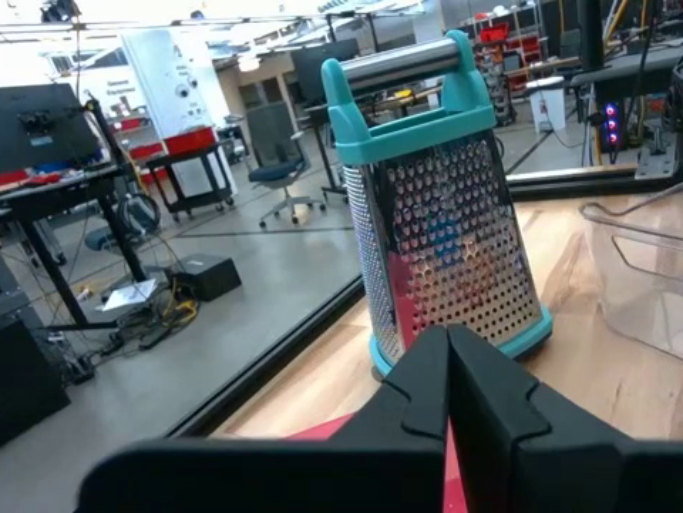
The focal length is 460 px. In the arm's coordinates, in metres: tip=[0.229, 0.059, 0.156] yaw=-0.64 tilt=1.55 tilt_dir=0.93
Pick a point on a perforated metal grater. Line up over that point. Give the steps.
Perforated metal grater: at (444, 261)
Where the gripper would land: below the picture
Offset right in the picture: about 0.002 m
Offset up in the picture: about 0.216 m
Picture right, in the arm's axes = (cos(yaw), sin(yaw)) = (cos(-0.64), sin(-0.64)) = (0.802, -0.597)
Picture up, in the arm's axes = (-sin(yaw), cos(yaw)) = (0.597, 0.802)
Move = offset right * picture right + offset up * picture up = 0.002 * (0.802, -0.597) + 0.216 * (0.597, 0.802) = (0.131, 0.172) m
Target = tip + move = (0.229, 0.059) + (0.131, 0.172) = (0.360, 0.231) m
Distance to move = sqrt(0.131^2 + 0.172^2) = 0.216 m
Already lined up (within 0.02 m)? 0.216 >= 0.02, so no
